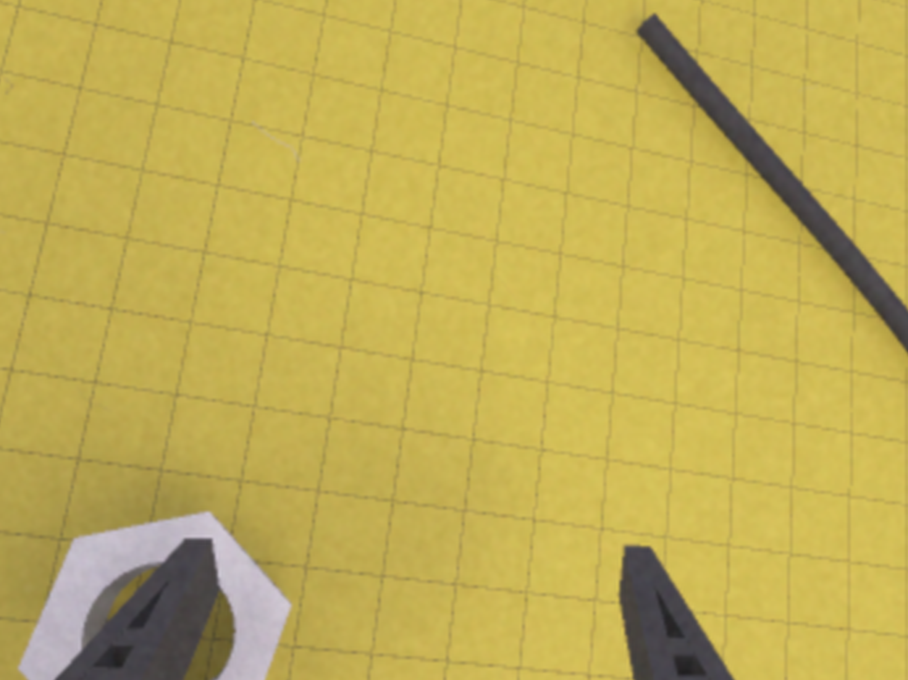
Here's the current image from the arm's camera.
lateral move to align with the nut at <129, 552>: 5.2 cm left
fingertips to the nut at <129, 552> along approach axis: 1.4 cm
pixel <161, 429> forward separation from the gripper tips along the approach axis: 4.5 cm
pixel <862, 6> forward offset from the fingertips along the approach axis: 15.6 cm
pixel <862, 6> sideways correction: 11.3 cm right
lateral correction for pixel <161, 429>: left
